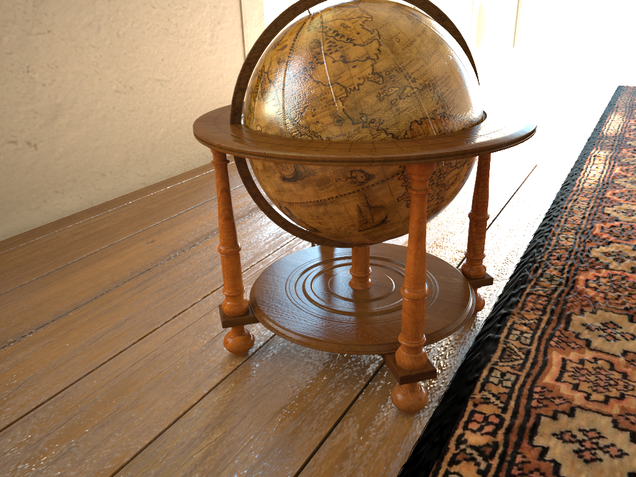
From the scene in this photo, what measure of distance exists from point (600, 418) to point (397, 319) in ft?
2.56

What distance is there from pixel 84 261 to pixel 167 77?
202 centimetres

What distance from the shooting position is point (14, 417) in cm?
205

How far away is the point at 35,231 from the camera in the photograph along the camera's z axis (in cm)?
376

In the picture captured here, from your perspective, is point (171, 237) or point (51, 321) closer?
point (51, 321)

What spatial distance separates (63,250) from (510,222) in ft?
9.52

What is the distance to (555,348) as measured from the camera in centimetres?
231

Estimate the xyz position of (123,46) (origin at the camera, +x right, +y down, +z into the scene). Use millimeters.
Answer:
(-1479, -1544, 4198)

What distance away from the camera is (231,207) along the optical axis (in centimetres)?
212

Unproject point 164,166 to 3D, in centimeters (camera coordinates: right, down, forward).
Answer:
(-133, -72, 479)

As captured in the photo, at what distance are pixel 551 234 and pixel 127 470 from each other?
2750 mm

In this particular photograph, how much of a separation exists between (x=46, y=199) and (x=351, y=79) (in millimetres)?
2967

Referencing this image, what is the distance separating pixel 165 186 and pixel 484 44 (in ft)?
44.8

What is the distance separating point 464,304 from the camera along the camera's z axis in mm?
2240

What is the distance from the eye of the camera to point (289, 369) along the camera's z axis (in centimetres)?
227

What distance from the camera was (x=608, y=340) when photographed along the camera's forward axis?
92.6 inches

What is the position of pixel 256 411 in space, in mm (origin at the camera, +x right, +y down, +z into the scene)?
(-229, 601, 2044)

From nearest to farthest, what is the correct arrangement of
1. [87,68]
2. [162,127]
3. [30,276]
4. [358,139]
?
[358,139] → [30,276] → [87,68] → [162,127]

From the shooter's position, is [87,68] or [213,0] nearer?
[87,68]

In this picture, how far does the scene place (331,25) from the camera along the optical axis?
1.78 metres

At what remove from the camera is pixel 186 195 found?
440cm

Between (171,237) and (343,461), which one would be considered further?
(171,237)

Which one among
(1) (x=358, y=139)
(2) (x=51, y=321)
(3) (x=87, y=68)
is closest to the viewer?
(1) (x=358, y=139)
